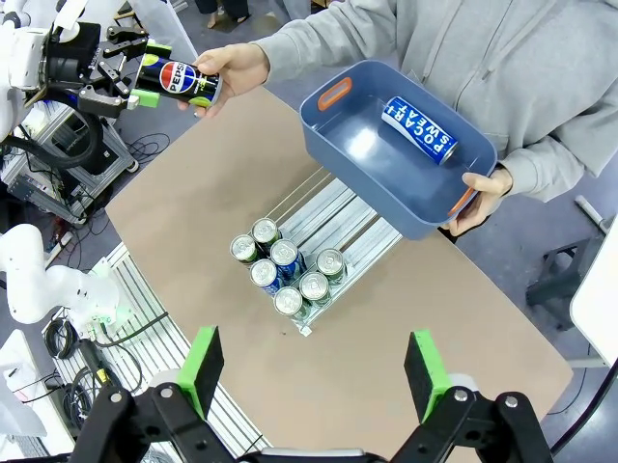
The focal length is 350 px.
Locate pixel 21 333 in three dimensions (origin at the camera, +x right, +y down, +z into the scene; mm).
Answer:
(-1054, 342, 930)

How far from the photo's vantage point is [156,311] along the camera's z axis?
0.93 meters

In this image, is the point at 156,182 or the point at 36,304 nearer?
the point at 36,304

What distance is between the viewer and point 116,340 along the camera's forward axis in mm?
913

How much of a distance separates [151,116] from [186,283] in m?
1.84

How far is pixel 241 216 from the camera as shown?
0.84 meters

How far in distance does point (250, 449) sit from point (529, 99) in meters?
0.96

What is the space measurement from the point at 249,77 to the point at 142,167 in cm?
181.0

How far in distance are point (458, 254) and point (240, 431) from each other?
69.5 cm

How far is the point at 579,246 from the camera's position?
1200mm

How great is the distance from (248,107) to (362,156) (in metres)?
0.51

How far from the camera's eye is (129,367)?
34.90 inches

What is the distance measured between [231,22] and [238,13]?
143 mm

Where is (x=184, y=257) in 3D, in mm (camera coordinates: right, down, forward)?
(-305, 41, 825)

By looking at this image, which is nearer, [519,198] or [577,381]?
[577,381]

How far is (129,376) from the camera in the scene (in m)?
0.88

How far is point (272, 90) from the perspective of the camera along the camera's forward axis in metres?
2.05

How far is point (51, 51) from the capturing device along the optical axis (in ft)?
0.91

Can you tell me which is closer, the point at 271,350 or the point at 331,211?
the point at 271,350

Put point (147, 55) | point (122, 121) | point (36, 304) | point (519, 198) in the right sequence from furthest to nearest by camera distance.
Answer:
point (122, 121) > point (519, 198) > point (36, 304) > point (147, 55)

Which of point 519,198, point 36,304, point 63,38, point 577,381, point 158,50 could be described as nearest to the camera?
point 63,38

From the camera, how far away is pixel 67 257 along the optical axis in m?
1.90

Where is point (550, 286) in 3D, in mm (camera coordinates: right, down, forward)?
(1106, 213, 1306)
